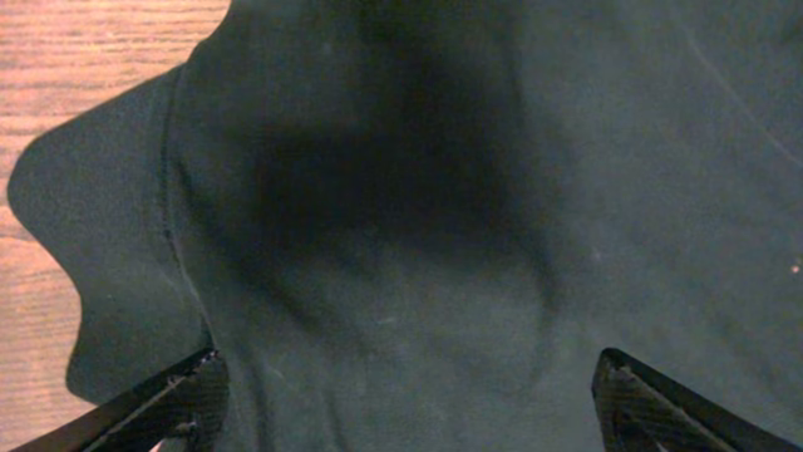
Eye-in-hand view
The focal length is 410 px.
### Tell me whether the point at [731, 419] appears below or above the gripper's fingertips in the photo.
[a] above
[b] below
b

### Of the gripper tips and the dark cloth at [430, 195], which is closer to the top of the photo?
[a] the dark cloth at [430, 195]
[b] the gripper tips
a

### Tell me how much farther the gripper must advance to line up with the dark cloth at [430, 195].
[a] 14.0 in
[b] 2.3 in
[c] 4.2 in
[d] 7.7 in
c

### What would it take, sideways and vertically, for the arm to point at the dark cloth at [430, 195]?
Right 0.5 in, up 0.0 in

